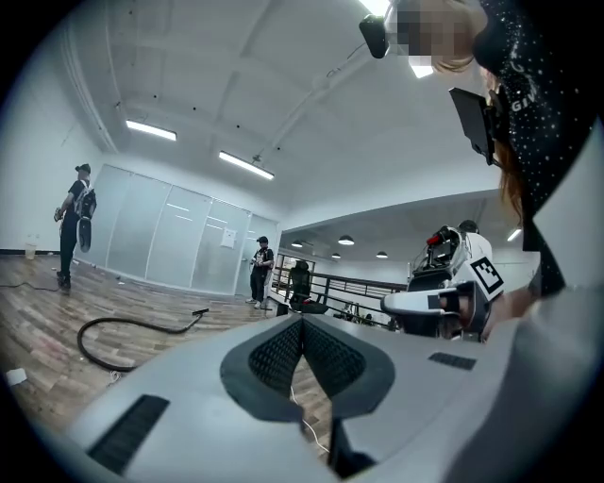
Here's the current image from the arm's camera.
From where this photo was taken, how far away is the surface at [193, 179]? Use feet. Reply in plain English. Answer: I'd say 10.1 feet.
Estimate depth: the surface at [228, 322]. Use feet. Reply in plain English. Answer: Somewhere near 6.5 feet.
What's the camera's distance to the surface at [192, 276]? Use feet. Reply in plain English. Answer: Looks like 9.9 feet.
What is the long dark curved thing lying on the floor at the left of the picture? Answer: A black hose
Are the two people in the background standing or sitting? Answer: They are both standing.
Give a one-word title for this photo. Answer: Workspace
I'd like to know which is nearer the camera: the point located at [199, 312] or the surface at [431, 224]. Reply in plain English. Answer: Should be the point located at [199, 312].
